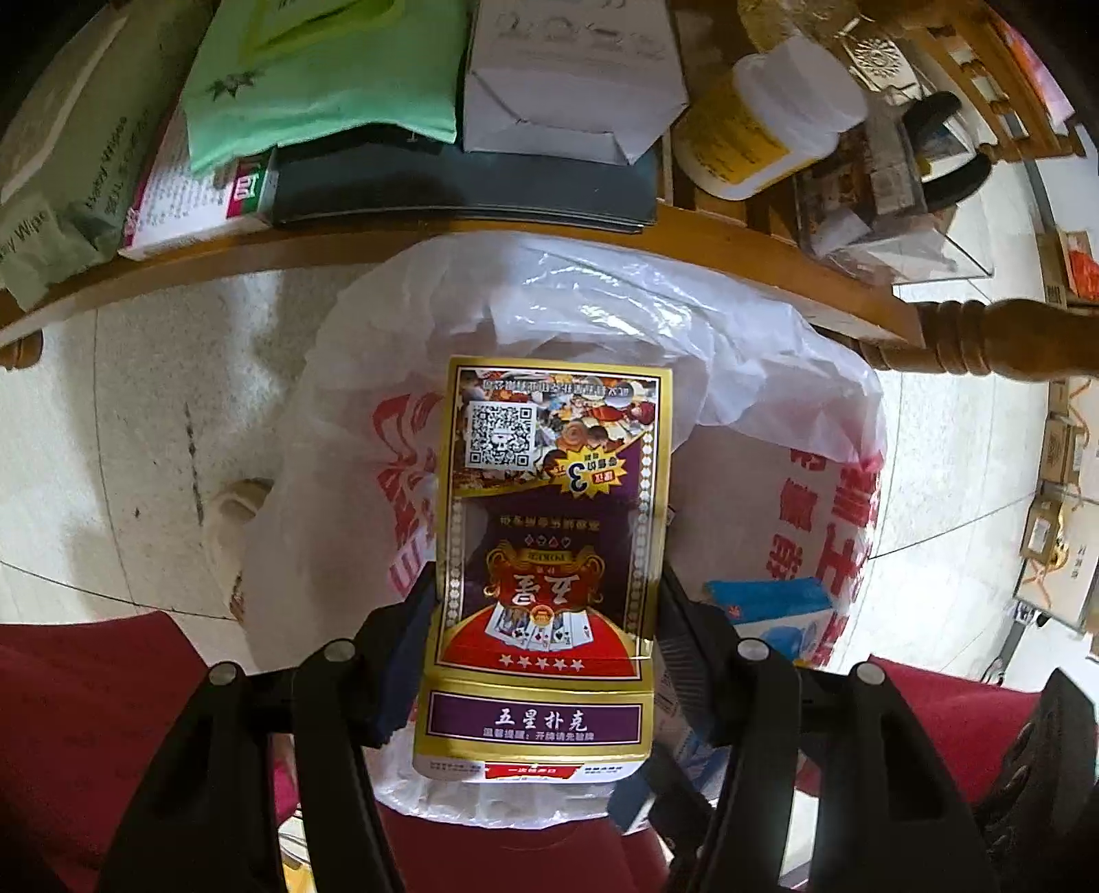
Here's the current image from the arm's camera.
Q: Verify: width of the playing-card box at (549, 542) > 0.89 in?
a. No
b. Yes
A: b. Yes
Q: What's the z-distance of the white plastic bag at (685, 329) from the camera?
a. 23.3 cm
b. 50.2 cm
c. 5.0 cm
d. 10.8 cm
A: d. 10.8 cm
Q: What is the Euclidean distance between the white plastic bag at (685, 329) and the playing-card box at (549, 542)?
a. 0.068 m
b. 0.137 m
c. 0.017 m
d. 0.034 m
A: a. 0.068 m
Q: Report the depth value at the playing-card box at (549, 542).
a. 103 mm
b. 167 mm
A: a. 103 mm
